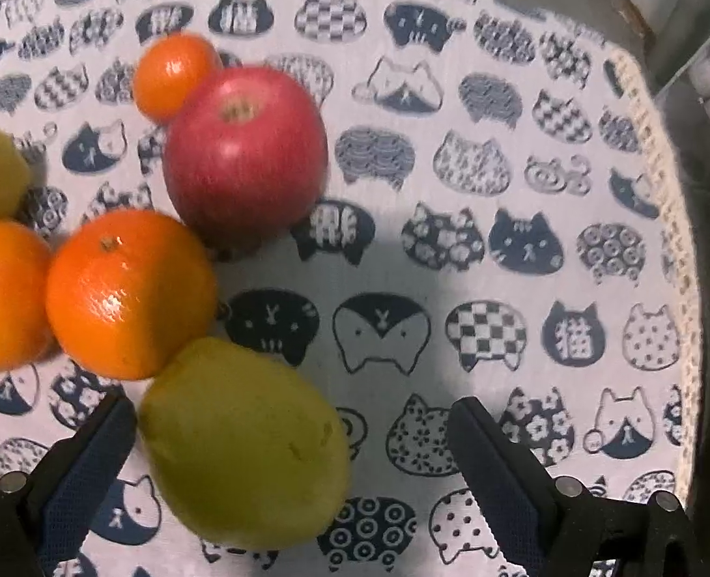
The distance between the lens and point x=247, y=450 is 102mm.
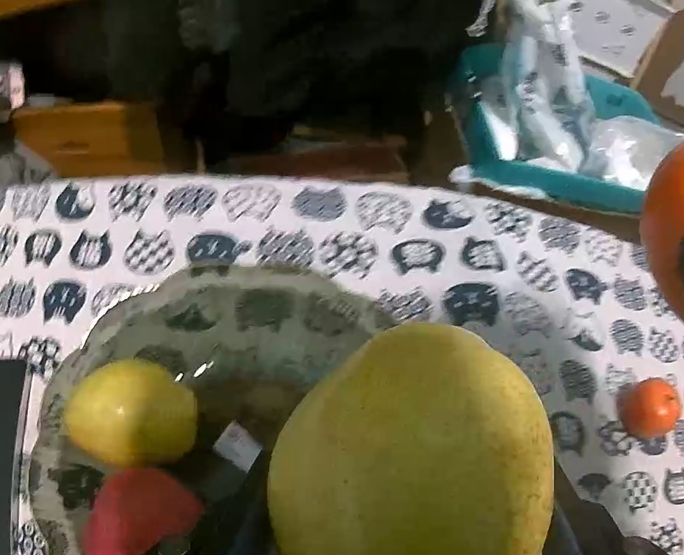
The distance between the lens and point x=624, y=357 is 317mm.
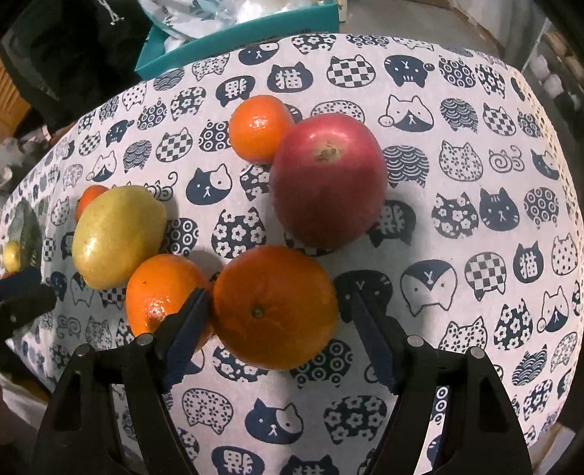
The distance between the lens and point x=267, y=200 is 166mm.
